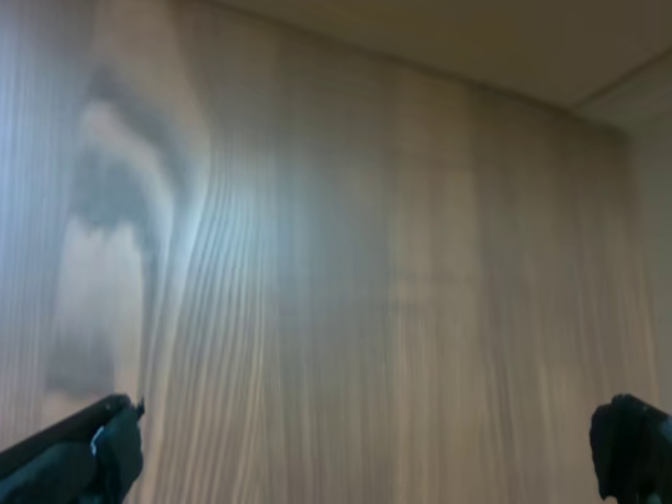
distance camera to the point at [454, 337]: 48.0 cm
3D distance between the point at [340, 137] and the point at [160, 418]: 29.4 cm
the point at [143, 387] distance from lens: 37.1 cm
